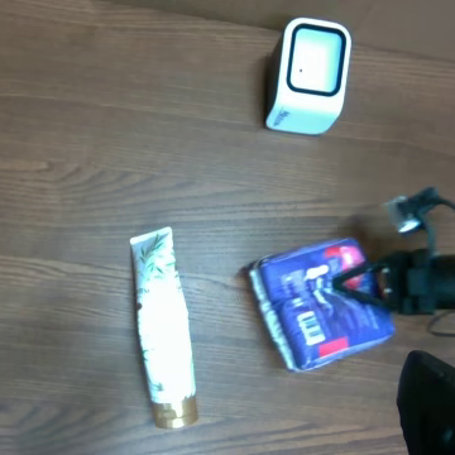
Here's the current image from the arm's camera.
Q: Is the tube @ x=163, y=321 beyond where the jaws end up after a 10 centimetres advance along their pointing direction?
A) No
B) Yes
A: B
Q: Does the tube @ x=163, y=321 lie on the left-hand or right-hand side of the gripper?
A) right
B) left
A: B
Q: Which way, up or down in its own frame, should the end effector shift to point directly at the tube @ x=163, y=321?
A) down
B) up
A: A
